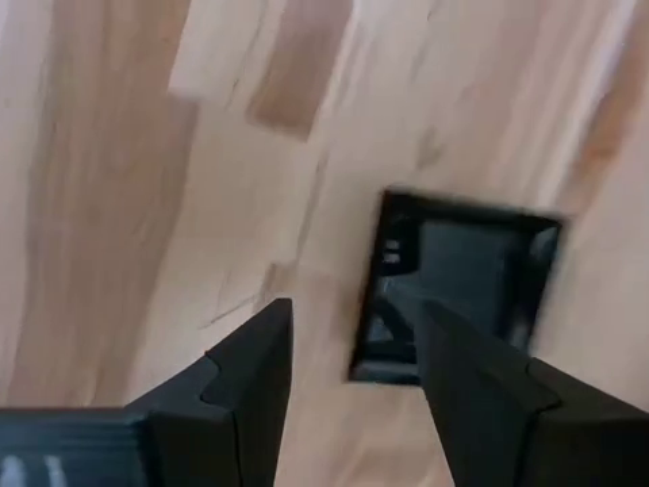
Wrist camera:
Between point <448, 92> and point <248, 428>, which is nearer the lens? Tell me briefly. point <248, 428>
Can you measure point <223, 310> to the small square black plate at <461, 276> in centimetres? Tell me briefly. Somewhere around 8.1 cm.
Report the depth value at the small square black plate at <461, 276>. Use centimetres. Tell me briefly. Approximately 15.0 cm.
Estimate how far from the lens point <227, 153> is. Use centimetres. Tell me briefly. Looks like 13.2 cm.
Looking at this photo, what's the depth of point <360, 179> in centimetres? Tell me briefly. I'd estimate 14.0 cm.
